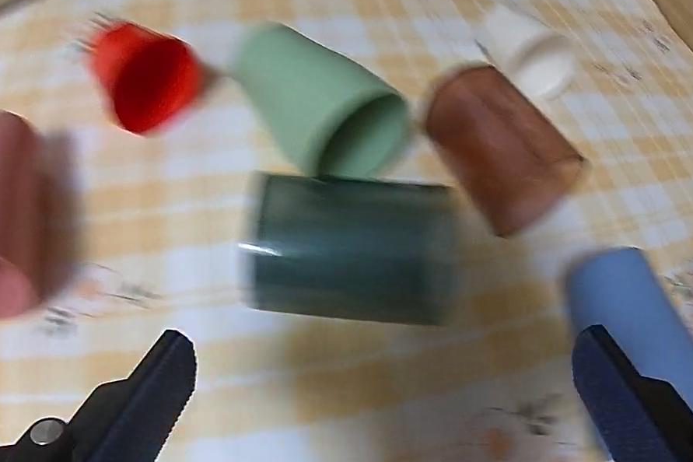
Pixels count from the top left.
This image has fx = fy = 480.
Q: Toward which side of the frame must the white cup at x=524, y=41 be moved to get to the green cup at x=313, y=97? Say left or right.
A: Left.
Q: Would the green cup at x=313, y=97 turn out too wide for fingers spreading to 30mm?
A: Yes.
